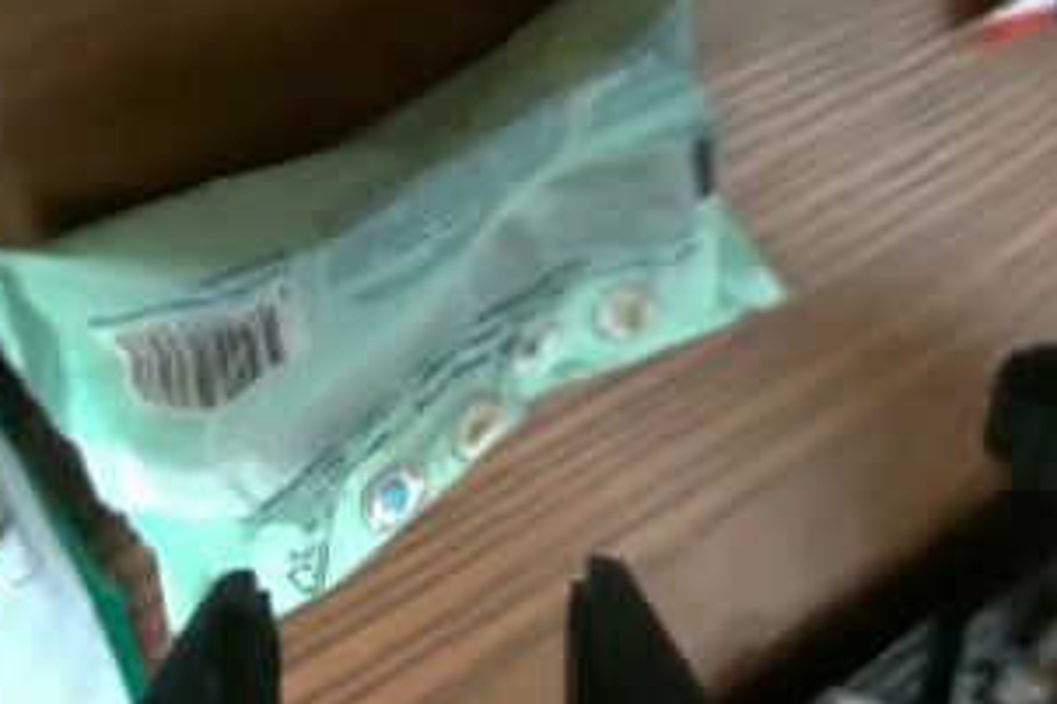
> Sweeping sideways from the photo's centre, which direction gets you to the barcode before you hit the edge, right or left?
Left
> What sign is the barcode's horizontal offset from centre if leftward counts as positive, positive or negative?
Positive
